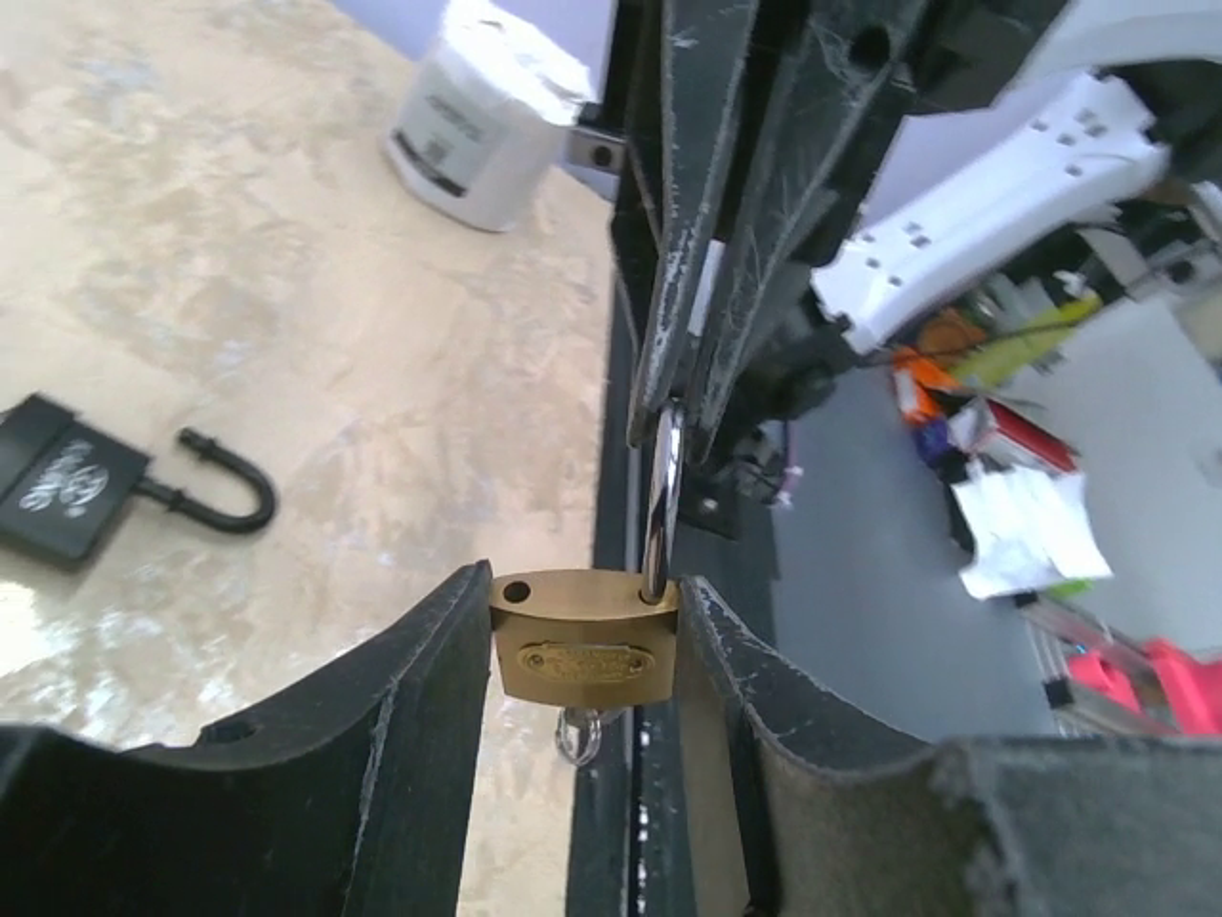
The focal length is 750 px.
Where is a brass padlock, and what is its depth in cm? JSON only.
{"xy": [579, 635], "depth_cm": 14.2}
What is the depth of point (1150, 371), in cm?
225.7
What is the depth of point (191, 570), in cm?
30.9
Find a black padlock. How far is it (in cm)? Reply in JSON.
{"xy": [69, 478], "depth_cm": 27.4}
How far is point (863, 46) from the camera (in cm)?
13.5
